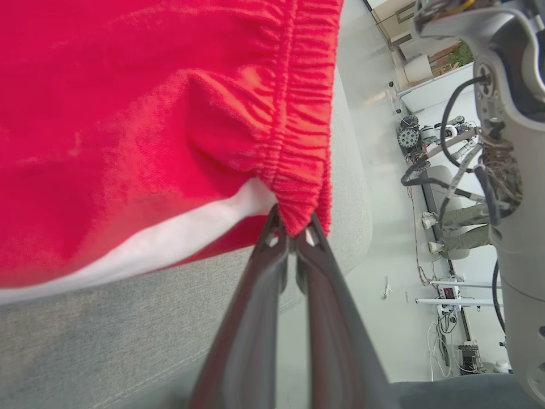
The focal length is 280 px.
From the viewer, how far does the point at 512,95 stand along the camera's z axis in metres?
0.118

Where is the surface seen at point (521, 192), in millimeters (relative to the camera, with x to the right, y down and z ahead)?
(126, -6, 133)

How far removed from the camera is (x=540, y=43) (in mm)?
102

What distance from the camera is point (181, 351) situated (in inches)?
8.33

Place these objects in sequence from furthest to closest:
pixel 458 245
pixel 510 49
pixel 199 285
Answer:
pixel 458 245
pixel 199 285
pixel 510 49

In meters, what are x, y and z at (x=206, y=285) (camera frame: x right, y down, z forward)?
(-0.053, 0.066, 0.231)

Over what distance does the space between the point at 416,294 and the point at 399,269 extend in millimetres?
308

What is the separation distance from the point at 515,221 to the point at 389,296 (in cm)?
168.0

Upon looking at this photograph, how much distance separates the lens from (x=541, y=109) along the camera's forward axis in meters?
0.114

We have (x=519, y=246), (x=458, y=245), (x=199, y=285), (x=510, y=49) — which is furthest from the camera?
(x=458, y=245)

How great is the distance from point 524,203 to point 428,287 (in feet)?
8.378

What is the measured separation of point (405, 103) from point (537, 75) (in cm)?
348.4

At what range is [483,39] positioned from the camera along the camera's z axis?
0.391ft

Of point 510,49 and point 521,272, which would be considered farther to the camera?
point 521,272

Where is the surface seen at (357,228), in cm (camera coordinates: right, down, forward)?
(14.5, 4.1, 46.7)

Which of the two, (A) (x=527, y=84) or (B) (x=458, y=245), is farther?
(B) (x=458, y=245)

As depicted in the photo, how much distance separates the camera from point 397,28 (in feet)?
10.132

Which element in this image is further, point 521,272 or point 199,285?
point 199,285

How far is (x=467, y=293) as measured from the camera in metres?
2.399

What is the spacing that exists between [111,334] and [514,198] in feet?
0.775

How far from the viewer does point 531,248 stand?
0.459ft

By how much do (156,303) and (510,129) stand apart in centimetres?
22.8

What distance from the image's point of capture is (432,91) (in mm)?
2918
